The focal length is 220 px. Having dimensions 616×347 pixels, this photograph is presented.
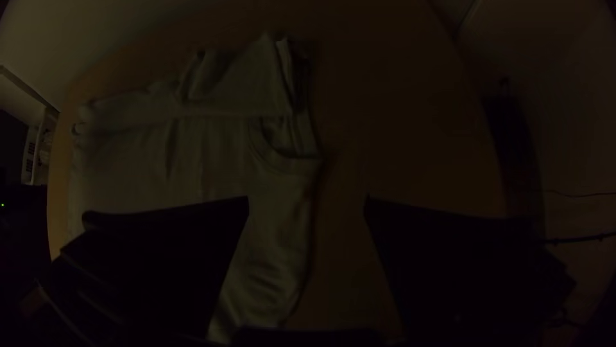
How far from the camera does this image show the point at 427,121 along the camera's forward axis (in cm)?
28.0

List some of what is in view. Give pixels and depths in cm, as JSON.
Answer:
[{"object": "collar", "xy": [289, 166], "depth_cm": 27.7}]

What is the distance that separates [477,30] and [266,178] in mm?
799

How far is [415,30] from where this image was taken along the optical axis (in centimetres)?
33.0

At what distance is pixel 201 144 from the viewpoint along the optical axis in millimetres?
297

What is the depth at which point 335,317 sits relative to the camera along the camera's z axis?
21.7 centimetres

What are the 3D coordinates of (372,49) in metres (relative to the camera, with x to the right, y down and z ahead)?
(0.106, -0.158, 0.323)

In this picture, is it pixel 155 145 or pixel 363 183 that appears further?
pixel 155 145

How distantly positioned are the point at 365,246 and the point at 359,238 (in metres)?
0.013

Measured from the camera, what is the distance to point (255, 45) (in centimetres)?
33.7

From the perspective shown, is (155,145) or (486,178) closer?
(486,178)

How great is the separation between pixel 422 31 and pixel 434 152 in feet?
0.773

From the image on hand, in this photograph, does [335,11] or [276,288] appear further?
[335,11]

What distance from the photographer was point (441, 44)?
1.044ft

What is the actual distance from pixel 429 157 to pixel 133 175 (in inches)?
18.58

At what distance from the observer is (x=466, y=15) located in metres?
0.479

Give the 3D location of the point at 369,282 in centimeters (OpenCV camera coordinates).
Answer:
(7.8, 16.8, 22.9)

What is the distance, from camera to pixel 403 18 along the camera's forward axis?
341 millimetres
